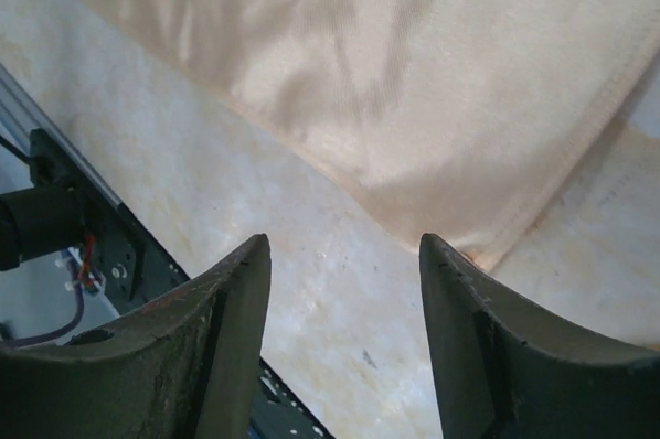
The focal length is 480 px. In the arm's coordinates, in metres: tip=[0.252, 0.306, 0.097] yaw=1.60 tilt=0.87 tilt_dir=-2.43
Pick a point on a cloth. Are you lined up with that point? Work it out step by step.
Cloth: at (430, 41)
Spot straight below the gripper: (458, 190)
Error right in the picture ≈ -0.014 m
Error up in the picture ≈ 0.063 m
Picture right, in the arm's axes = (cos(yaw), sin(yaw)) = (cos(1.60), sin(1.60)) = (-0.029, 1.000)
Picture up, in the arm's axes = (-sin(yaw), cos(yaw)) = (-1.000, -0.029)
Move = error right · picture right + error up · picture up = -0.014 · (-0.029, 1.000) + 0.063 · (-1.000, -0.029) = (-0.063, -0.016) m
New position = tip + move = (0.252, 0.306) + (-0.063, -0.016) = (0.189, 0.290) m
Length of the move = √((-0.063)² + (-0.016)²) = 0.065 m
Lined up (within 0.02 m)? 0.065 ≥ 0.02, so no
